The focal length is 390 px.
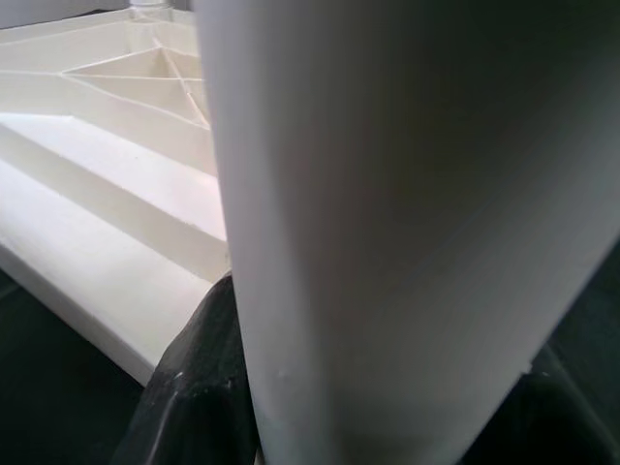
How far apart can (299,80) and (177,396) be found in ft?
0.152

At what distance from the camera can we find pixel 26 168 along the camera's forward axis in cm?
19.4

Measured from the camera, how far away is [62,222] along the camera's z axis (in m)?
0.168

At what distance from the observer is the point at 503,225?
0.053 metres

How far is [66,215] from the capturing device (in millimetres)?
172

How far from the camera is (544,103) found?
4.6 cm

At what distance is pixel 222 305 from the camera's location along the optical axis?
0.067m

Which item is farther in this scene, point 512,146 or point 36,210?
point 36,210

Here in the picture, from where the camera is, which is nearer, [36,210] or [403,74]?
[403,74]

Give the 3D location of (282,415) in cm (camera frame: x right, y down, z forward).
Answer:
(-0.4, 2.9, 6.0)

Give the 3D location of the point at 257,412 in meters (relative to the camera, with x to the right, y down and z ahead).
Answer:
(-0.009, 0.030, 0.064)

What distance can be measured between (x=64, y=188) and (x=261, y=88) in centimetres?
17.1

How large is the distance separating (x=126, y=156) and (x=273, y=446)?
0.174m

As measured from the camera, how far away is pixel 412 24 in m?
0.043

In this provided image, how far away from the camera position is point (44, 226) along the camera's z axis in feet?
0.540

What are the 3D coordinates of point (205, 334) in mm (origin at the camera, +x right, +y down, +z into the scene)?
(-17, 17, 62)

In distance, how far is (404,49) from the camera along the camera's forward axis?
44 millimetres

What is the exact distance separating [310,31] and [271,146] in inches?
0.61
